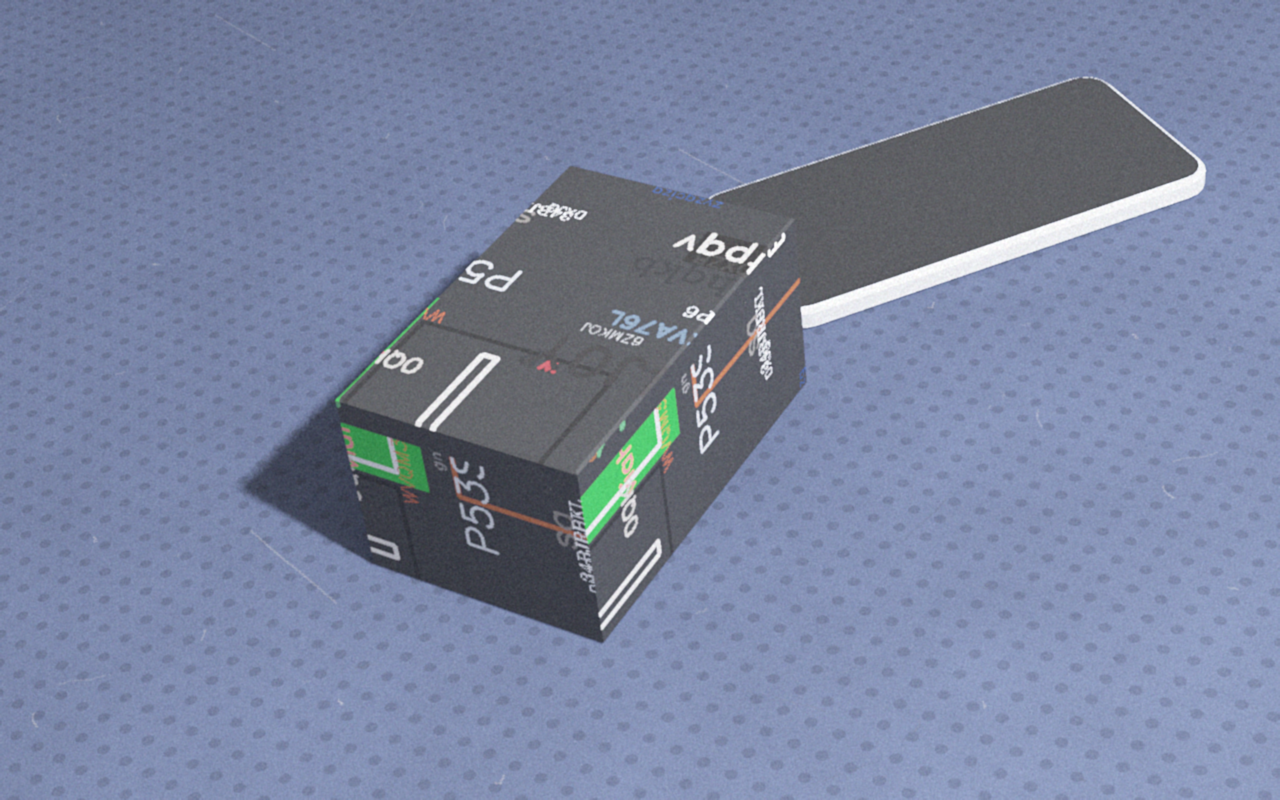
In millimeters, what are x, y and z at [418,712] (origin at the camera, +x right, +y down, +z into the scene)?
(-58, 82, 592)

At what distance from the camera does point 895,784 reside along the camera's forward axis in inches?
21.93

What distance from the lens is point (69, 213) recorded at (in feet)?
2.613

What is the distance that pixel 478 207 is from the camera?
0.773 m

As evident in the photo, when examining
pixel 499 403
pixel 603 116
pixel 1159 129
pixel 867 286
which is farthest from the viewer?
pixel 603 116

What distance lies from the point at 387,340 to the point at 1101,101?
256 millimetres

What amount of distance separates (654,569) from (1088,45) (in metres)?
0.304

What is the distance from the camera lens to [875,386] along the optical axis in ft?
2.221

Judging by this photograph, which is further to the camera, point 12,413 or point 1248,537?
point 12,413

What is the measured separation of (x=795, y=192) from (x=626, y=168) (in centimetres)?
6.8

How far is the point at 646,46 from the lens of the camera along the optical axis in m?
0.845

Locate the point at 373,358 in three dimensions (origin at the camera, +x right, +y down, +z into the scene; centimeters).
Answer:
(-8.4, -1.3, 71.3)

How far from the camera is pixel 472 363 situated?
1.986 ft

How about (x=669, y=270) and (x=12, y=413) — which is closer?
(x=669, y=270)

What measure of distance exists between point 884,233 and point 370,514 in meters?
0.200

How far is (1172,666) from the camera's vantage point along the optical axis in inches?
22.75

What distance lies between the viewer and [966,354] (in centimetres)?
68.4

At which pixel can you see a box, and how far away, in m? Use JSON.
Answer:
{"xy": [578, 398], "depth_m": 0.589}
